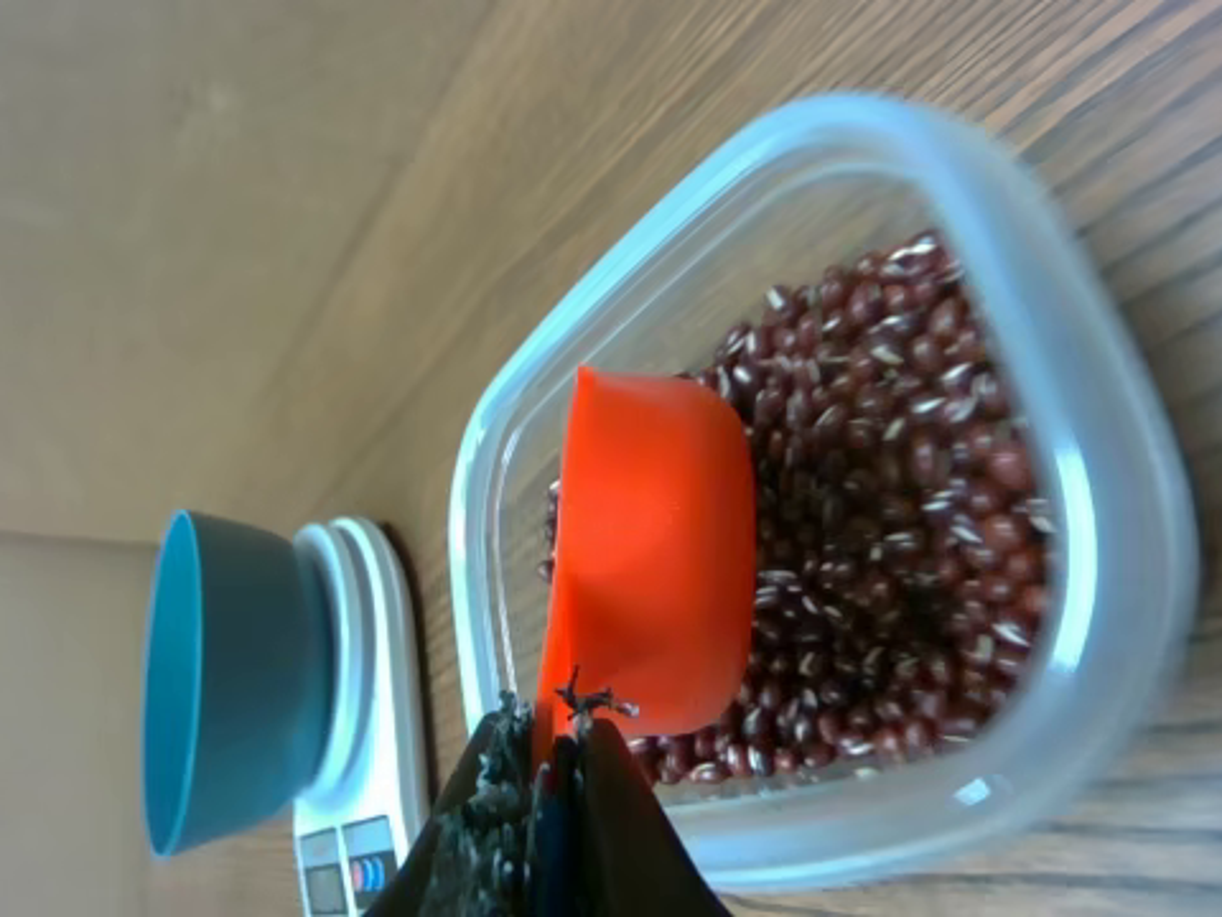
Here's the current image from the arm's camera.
The length of the orange scoop @ (655, 523) is about 59 millimetres.
The estimated width of the orange scoop @ (655, 523) is 31 millimetres.
Of the two, the white scale @ (360, 806) and the orange scoop @ (655, 523), the farther is the white scale.
